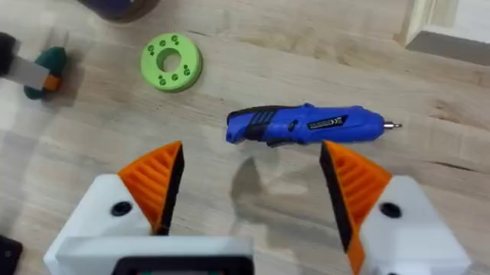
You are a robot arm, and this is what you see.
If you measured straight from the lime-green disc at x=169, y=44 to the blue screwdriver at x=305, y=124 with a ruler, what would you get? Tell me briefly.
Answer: approx 231mm
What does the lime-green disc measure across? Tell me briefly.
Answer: 90mm wide.
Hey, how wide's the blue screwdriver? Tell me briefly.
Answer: 49mm wide.
